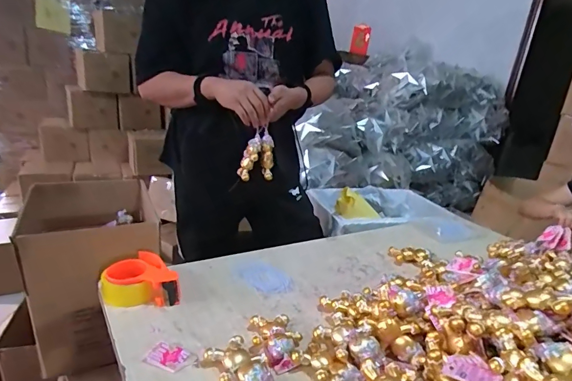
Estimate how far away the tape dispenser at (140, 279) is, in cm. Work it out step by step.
Edge pixels: (99, 279), (178, 279)
Physical size: about 15.0 cm
Size in the image = 178 - 99 = 79 px
Focal length: about 390 px
Distance = focal length * physical size / size in the image = 390 * 15.0 / 79 = 74.1 cm
